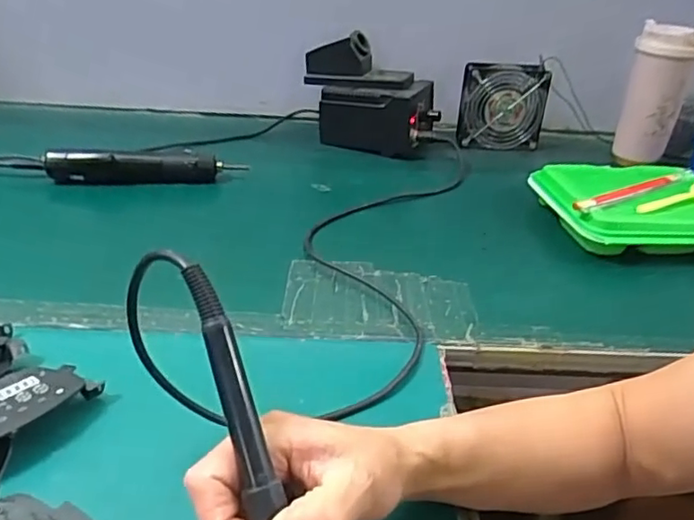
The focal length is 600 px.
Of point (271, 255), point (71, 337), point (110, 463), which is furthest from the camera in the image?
point (271, 255)

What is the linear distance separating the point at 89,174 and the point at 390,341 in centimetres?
44.4

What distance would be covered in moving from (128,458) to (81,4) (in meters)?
1.195

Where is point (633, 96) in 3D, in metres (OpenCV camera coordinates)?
(0.404, -0.231, 0.845)

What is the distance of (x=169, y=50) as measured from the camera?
1.512m

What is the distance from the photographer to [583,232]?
24.93 inches

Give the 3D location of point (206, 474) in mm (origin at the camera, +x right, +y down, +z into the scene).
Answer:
(-57, 86, 240)

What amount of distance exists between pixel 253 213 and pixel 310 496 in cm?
51.3

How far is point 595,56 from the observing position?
140.2 cm

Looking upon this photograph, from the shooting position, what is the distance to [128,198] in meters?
0.731

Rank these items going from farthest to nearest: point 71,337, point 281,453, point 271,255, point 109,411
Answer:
1. point 271,255
2. point 71,337
3. point 109,411
4. point 281,453

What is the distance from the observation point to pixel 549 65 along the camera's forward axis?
0.844 metres

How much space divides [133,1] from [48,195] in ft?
2.515

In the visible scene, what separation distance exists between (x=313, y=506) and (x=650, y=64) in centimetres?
78.6

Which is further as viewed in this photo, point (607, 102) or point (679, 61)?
point (607, 102)

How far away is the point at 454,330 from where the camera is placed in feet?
1.672

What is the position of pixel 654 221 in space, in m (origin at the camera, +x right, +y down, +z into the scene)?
(0.320, -0.040, 0.624)

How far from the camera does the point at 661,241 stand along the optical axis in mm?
617

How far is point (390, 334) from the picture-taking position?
49.5 centimetres

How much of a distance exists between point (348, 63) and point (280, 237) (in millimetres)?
337

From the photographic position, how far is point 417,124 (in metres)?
0.844

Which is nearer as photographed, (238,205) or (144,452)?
(144,452)

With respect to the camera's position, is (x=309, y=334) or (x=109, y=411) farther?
(x=309, y=334)
